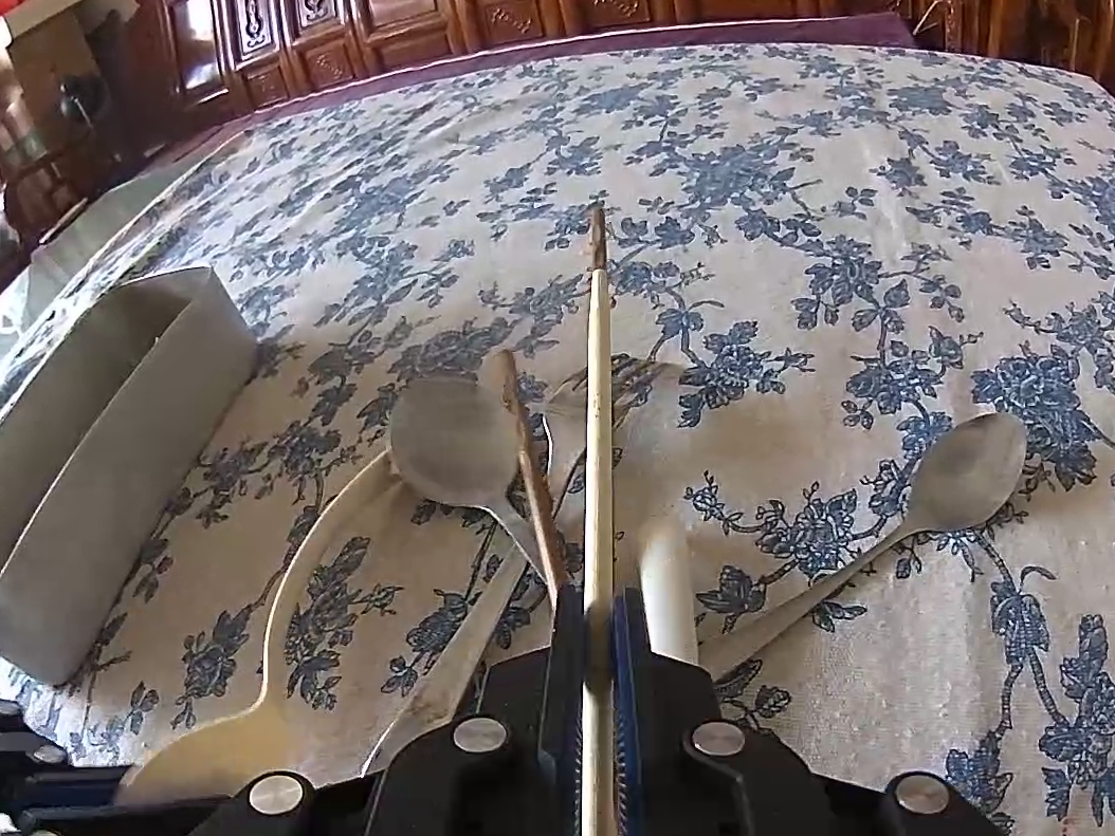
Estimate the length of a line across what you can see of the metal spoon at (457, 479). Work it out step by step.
True size ~ 3.6 cm
Endpoints: (412, 488), (517, 468)
Size in the image = sqrt((517 - 412)**2 + (488 - 468)**2) = 107 px
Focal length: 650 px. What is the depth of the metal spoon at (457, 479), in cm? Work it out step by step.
Depth = focal length * true size / size in the image = 650 * 3.6 / 107 = 21.9 cm
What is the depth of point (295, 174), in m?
0.499
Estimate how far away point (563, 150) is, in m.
0.391
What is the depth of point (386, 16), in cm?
114.5
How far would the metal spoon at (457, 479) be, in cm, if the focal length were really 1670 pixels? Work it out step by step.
Depth = focal length * true size / size in the image = 1670 * 3.6 / 107 = 56.2 cm
